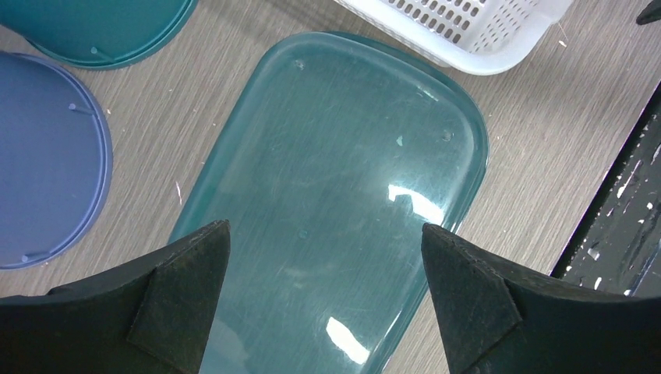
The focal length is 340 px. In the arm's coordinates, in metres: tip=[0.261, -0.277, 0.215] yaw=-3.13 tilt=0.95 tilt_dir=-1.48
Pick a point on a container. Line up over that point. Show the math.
Container: at (100, 34)
Where the gripper would land: (341, 222)
Error right in the picture ≈ -0.235 m
Error up in the picture ≈ 0.178 m
Picture right, in the arm's axes = (cos(yaw), sin(yaw)) = (cos(-3.13), sin(-3.13)) = (-1.000, -0.012)
Picture up, in the arm's axes = (-sin(yaw), cos(yaw)) = (0.012, -1.000)
Move = error right × picture right + error up × picture up = -0.235 × (-1.000, -0.012) + 0.178 × (0.012, -1.000) = (0.237, -0.175) m
Goal = tip + move = (0.261, -0.277) + (0.237, -0.175) = (0.498, -0.452) m
Distance to move = √(0.237² + (-0.175)²) = 0.295 m
Lined up already (within 0.02 m)? 0.295 ≥ 0.02, so no
